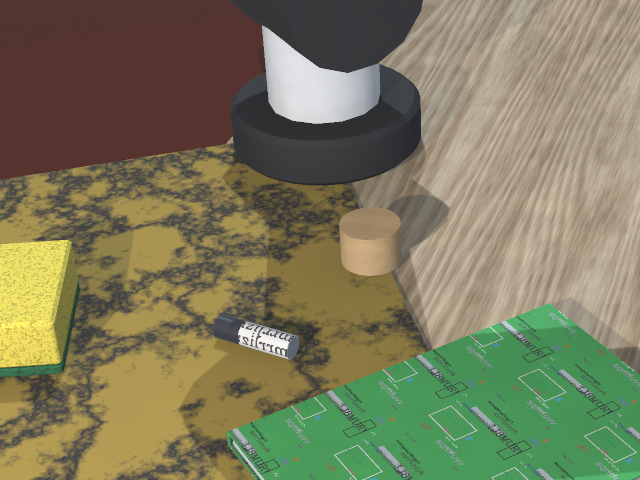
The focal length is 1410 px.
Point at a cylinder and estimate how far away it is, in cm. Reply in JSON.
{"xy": [370, 241], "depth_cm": 85.6}
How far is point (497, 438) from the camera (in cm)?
72.1
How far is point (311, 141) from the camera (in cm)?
94.7
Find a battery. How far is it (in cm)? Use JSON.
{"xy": [256, 336], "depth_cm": 80.3}
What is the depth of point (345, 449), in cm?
72.1
